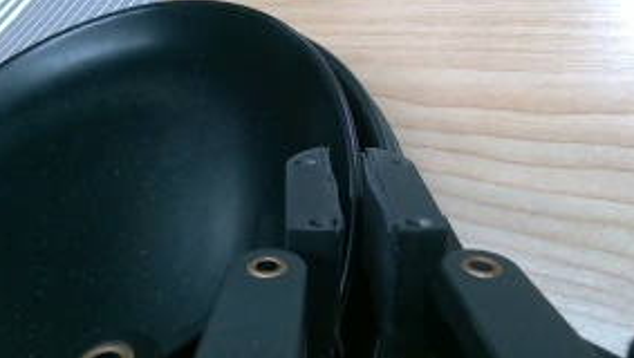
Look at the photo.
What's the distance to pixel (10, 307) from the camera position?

6.4 inches

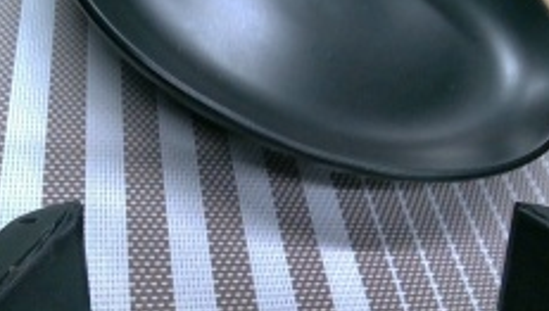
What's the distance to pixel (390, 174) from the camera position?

5.8 inches

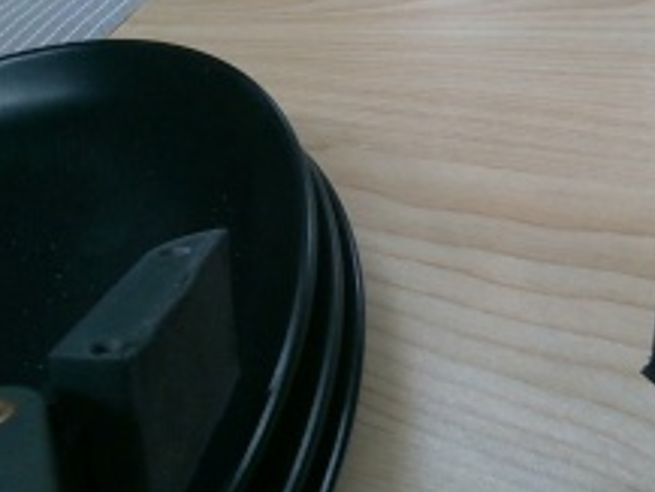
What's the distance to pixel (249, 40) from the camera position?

11.1 inches

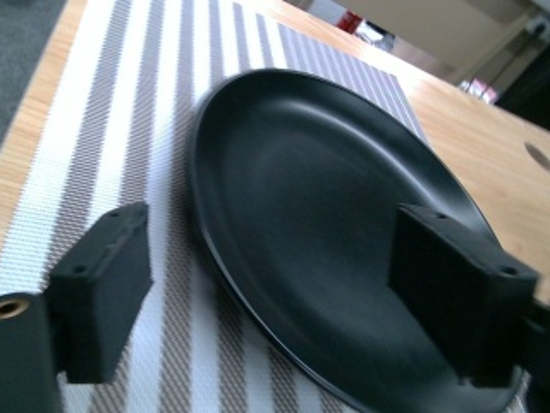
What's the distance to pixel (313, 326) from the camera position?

6.6 inches

